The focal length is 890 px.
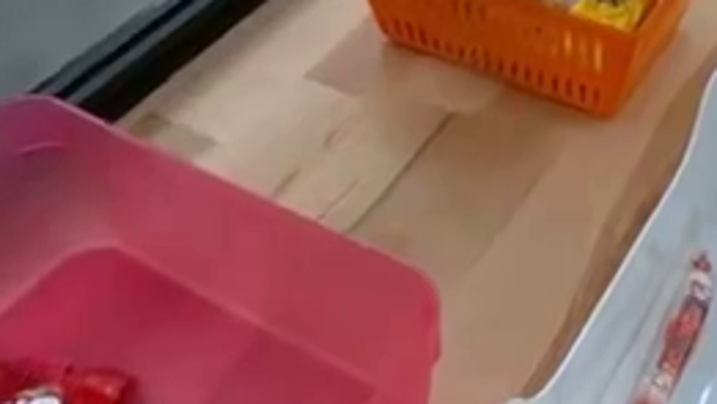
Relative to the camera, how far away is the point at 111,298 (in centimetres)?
36.5

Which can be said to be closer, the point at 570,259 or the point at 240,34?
the point at 570,259

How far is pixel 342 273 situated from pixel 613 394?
0.101m

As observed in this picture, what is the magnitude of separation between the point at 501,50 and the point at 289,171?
109 mm

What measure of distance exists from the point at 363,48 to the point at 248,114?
0.222 ft

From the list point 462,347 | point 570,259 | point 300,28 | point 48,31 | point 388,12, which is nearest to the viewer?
point 462,347

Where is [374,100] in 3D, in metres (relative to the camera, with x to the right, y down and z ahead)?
(0.010, -0.046, 0.431)

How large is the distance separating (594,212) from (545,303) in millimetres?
53

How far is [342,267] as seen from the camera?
293 millimetres

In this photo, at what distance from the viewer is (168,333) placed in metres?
0.350

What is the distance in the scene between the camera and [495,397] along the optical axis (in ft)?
1.020

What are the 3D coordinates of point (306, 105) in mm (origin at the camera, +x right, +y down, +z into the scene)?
(-21, -43, 433)

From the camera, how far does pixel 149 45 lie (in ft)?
1.460

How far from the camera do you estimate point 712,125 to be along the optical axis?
0.301m

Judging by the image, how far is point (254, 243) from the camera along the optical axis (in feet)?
1.039

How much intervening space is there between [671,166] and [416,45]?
0.458 ft

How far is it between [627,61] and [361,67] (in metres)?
0.134

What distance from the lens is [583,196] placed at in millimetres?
373

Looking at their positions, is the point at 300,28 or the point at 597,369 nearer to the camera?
the point at 597,369

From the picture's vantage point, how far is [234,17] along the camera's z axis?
0.480 metres

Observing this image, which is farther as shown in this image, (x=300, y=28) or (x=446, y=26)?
(x=300, y=28)

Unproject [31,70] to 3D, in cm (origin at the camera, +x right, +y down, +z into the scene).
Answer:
(-61.7, -24.6, 195.0)

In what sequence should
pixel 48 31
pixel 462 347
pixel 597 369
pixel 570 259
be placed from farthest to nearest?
pixel 48 31 → pixel 570 259 → pixel 462 347 → pixel 597 369
